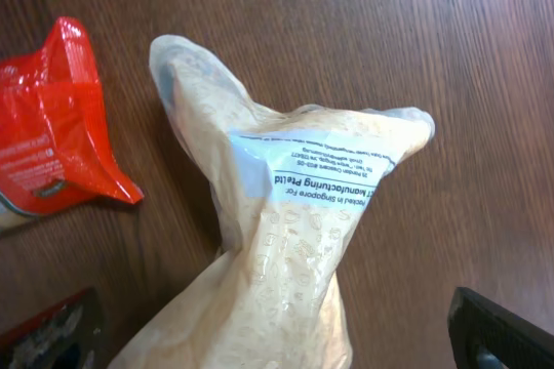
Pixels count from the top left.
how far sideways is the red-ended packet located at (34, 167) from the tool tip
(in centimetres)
12.1 cm to the left

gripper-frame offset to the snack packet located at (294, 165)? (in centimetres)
0.6 cm to the right; 2.7 cm up; 4.0 cm forward

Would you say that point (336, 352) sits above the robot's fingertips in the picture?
no

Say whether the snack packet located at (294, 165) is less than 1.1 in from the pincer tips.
no

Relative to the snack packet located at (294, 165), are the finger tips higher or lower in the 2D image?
lower

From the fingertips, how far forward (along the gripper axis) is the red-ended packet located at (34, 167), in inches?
about 3.1 in

